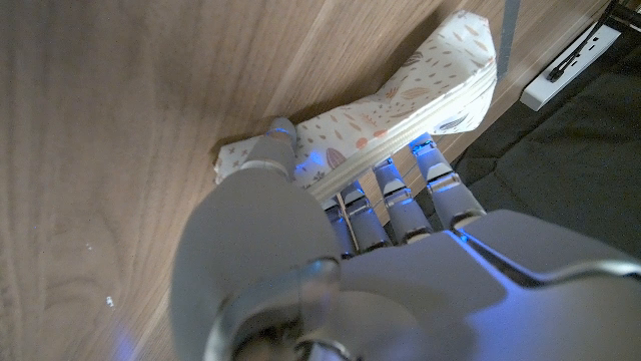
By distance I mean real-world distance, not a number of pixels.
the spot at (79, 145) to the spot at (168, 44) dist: 0.052 metres
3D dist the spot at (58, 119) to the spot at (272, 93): 0.084 metres
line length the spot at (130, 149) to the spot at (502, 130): 0.747 metres
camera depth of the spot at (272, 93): 0.123 metres
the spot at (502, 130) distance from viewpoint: 0.580 metres
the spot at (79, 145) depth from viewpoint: 0.088 metres
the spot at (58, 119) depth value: 0.079 metres
